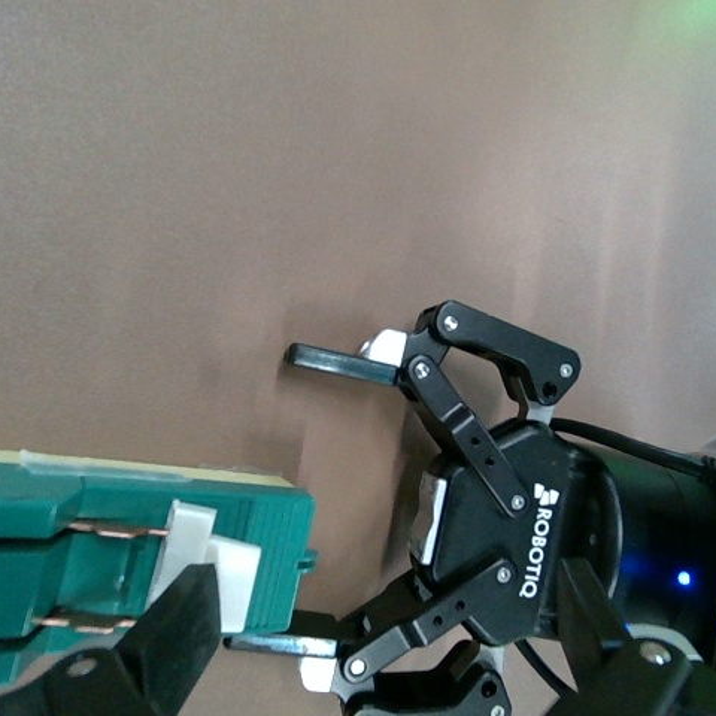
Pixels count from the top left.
[request] Is the load switch at 97,545 leftward or rightward of the gripper? Use a full sentence.
[reply] In this image, the load switch at 97,545 sits on the gripper's left.
[request] Am I supposed to move up or down in my camera frame to point at the load switch at 97,545? Use a full sentence.
[reply] Pointing the TCP at the load switch at 97,545 means moving it in the image up.
